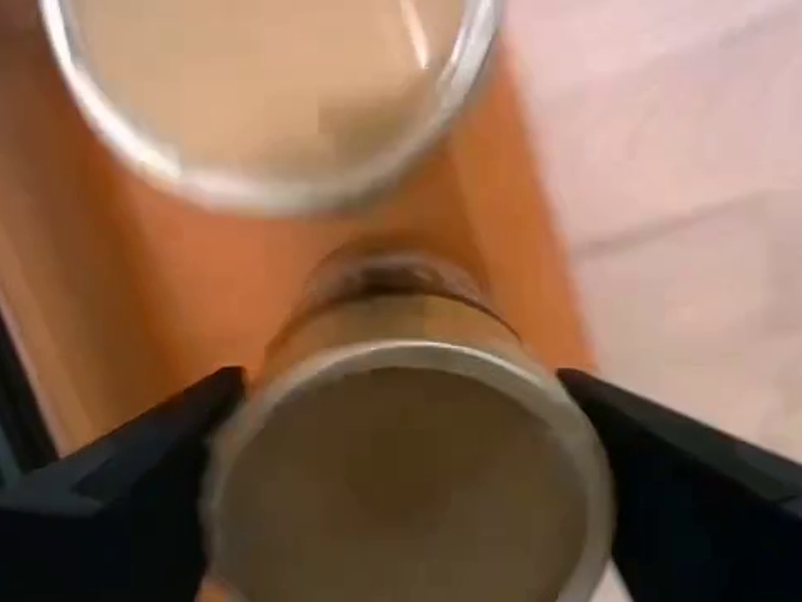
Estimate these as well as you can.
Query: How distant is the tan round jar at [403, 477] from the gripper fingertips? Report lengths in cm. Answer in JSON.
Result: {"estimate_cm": 3.2}
